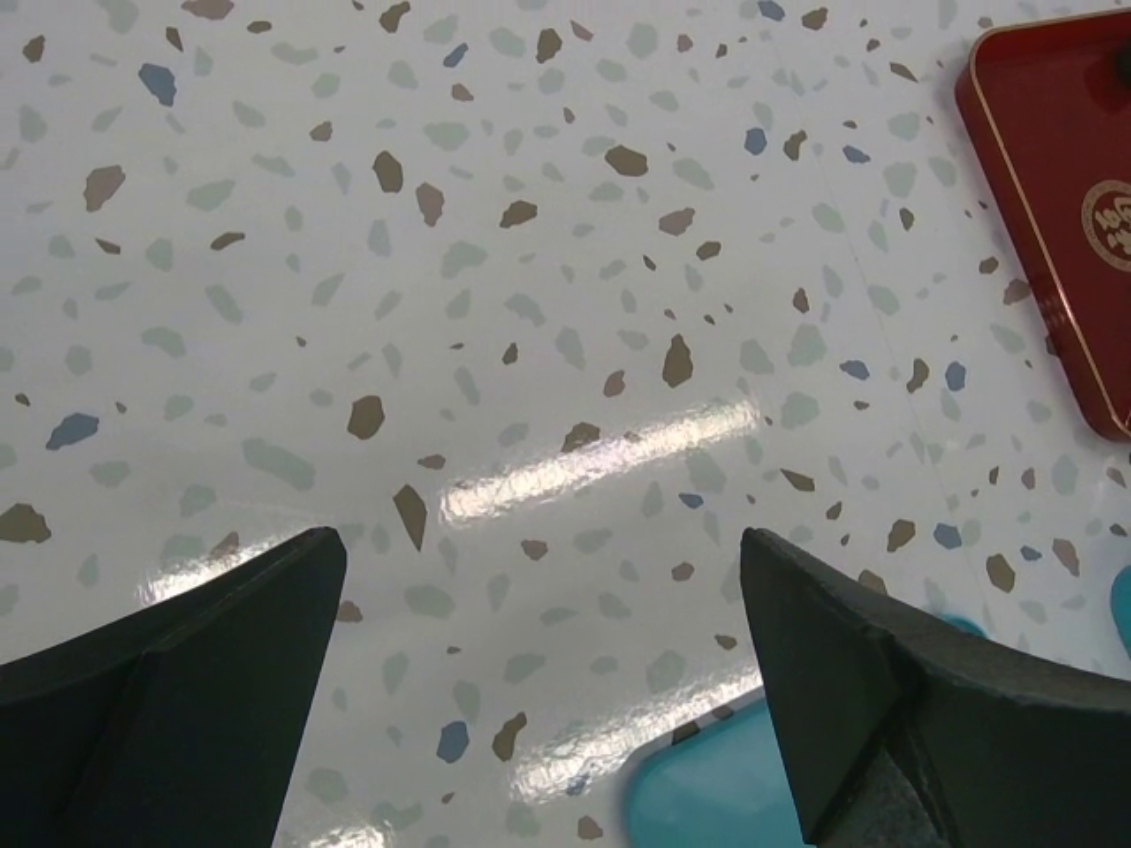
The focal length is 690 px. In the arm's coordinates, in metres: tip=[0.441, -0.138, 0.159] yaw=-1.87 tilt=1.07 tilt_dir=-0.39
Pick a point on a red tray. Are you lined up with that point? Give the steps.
Red tray: at (1043, 96)
Going straight down, the gripper lands at: (495, 564)
Gap right in the picture ≈ 0.305 m
Gap up in the picture ≈ 0.264 m
Picture right, in the arm's axes = (cos(yaw), sin(yaw)) = (cos(-1.87), sin(-1.87)) = (-0.295, -0.956)
Picture up, in the arm's axes = (-sin(yaw), cos(yaw)) = (0.956, -0.295)
Move = gap right · picture right + gap up · picture up = 0.305 · (-0.295, -0.956) + 0.264 · (0.956, -0.295) = (0.162, -0.369) m
Goal = tip + move = (0.441, -0.138) + (0.162, -0.369) = (0.603, -0.507) m
Length of the move = √(0.162² + (-0.369)²) = 0.403 m
Lined up (within 0.02 m)? 0.403 ≥ 0.02, so no
